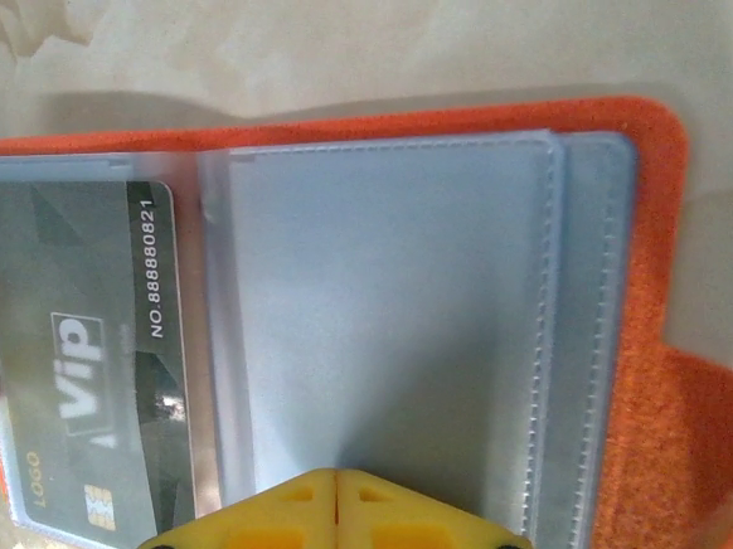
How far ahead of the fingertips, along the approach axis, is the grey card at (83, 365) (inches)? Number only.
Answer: 0.7
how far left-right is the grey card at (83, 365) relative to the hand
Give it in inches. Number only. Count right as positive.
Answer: -2.1
